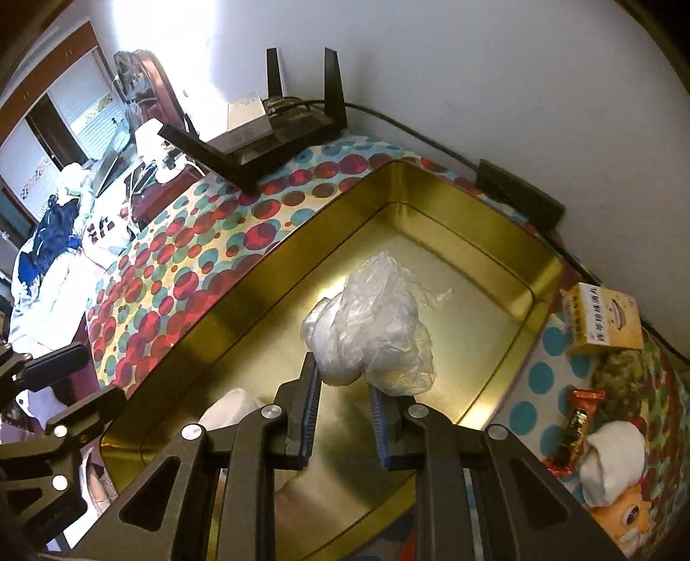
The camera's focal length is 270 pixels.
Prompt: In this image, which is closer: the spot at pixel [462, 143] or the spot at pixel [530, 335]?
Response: the spot at pixel [530, 335]

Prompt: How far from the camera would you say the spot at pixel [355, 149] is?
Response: 27.0 cm

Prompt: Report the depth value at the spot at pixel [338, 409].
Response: 15.8 cm

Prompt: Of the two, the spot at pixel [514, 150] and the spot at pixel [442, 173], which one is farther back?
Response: the spot at pixel [442, 173]

